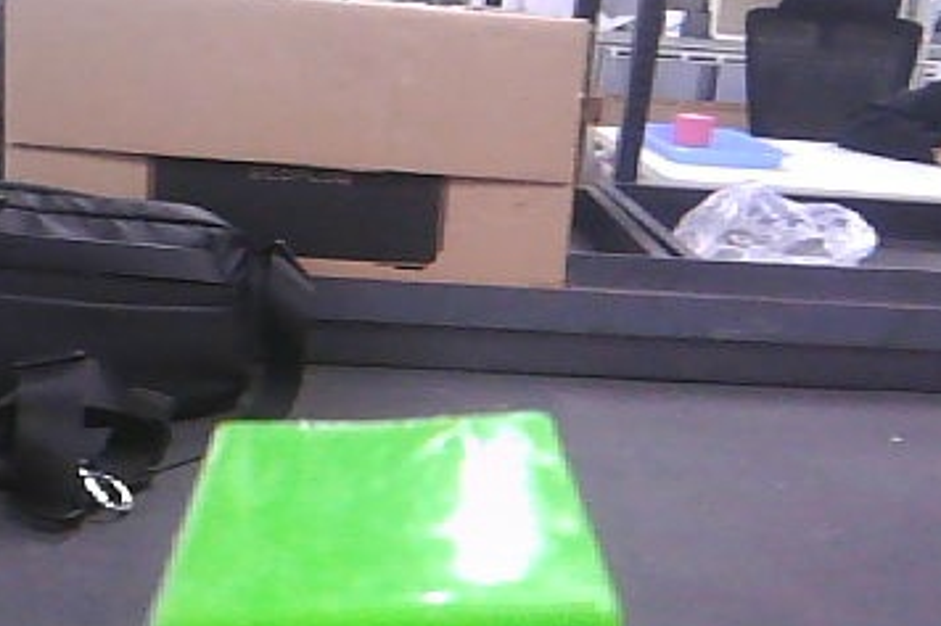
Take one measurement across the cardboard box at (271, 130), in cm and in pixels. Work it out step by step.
True size: about 43.4 cm
Endpoints: (3, 108), (574, 156)
Apparent size = sqrt((574 - 3)^2 + (156 - 108)^2) = 573 px
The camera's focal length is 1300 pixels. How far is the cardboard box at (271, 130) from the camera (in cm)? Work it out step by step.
Depth = focal length * true size / apparent size = 1300 * 43.4 / 573 = 98.5 cm
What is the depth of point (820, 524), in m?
0.839
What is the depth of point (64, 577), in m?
0.700
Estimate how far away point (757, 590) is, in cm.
75.0
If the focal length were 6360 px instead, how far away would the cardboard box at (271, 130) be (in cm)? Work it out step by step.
Depth = focal length * true size / apparent size = 6360 * 43.4 / 573 = 481.7 cm
